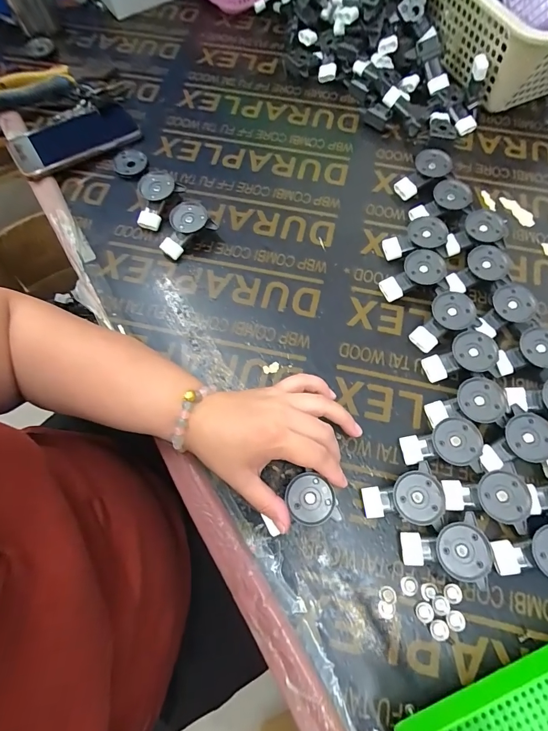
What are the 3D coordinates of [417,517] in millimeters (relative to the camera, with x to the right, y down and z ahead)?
(122, 129, 311)

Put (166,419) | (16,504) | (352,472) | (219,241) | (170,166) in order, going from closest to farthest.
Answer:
1. (16,504)
2. (166,419)
3. (352,472)
4. (219,241)
5. (170,166)

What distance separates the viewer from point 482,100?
0.50 metres

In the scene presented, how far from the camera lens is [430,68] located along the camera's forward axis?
500 millimetres

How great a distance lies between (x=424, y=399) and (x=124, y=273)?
368 mm

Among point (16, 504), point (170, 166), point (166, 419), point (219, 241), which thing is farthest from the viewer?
point (170, 166)

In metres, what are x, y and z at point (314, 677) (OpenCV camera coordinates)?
(0.032, 0.248, 0.291)

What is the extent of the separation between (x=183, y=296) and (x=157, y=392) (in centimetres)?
14.6

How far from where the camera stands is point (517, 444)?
33.1 cm

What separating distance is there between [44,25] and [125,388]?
0.65 meters

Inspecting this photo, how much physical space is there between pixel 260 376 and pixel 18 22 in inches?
27.08

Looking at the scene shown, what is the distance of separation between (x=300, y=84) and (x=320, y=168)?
0.501 ft

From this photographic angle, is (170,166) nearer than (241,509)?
No

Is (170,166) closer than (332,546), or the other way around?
(332,546)

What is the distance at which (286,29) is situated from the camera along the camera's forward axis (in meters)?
0.56

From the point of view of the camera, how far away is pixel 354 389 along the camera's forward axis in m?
0.38

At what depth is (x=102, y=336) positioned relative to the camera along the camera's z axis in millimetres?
357

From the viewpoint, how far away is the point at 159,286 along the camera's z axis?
1.388ft

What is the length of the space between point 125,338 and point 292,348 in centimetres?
17.4

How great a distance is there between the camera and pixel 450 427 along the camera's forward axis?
1.105 ft

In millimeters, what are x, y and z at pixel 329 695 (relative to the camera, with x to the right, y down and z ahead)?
(44, 261, 289)

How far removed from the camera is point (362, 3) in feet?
1.55

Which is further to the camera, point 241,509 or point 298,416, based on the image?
point 241,509
